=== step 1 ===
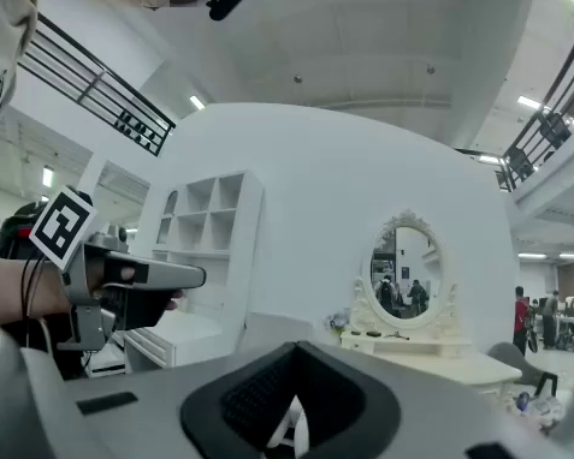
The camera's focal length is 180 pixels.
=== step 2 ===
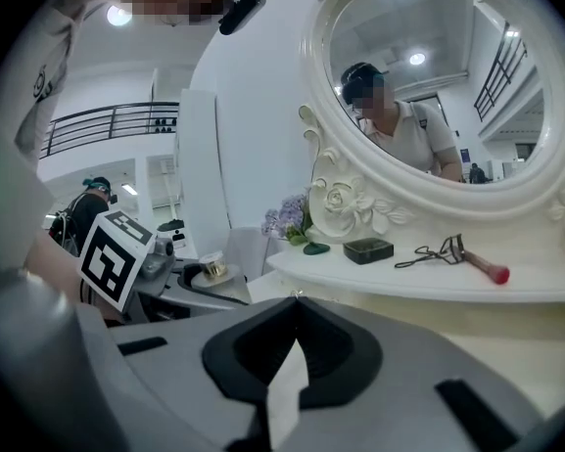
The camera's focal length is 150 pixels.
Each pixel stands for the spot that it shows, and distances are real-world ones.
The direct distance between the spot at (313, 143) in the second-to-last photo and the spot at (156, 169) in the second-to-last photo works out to 2.54 metres.
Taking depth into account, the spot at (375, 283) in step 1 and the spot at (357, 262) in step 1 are 0.18 metres apart.
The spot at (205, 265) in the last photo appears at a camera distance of 0.16 metres.
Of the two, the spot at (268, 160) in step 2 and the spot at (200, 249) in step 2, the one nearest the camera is the spot at (268, 160) in step 2.
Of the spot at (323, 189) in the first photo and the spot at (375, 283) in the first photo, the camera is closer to the spot at (375, 283) in the first photo.
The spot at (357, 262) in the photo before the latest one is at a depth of 1.08 metres.
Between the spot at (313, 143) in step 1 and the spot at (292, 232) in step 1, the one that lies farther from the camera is the spot at (313, 143) in step 1.
